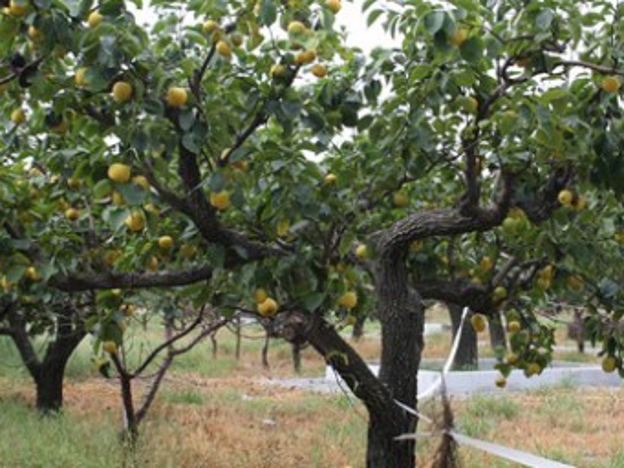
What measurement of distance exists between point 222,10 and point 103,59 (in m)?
0.48

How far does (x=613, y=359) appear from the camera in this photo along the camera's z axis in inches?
162

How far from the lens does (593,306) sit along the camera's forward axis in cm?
425

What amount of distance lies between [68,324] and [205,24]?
17.2 feet

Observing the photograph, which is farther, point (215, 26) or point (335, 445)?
point (335, 445)

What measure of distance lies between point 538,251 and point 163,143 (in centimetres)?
168

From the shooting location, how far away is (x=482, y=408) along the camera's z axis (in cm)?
856

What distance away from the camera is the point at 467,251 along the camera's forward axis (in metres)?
4.59

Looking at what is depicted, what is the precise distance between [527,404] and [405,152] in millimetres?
6595

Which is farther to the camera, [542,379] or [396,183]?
[542,379]

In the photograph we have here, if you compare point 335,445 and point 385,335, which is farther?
point 335,445

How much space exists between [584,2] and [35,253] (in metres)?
1.88

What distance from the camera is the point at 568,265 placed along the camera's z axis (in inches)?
144

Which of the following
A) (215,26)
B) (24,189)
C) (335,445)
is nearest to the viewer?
(215,26)

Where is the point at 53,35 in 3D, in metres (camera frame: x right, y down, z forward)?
(-0.63, -0.49, 2.35)

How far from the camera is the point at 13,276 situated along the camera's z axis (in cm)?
297

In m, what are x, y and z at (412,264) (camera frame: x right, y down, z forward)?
(0.42, 0.13, 4.05)

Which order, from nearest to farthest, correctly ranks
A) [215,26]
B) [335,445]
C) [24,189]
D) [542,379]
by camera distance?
1. [215,26]
2. [24,189]
3. [335,445]
4. [542,379]

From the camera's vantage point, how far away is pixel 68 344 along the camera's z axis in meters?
8.21

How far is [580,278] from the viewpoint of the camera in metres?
3.78

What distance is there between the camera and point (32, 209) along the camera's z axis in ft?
10.6

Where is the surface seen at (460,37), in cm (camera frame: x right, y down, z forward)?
(38, -50, 245)

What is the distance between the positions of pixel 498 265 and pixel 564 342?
1816 centimetres
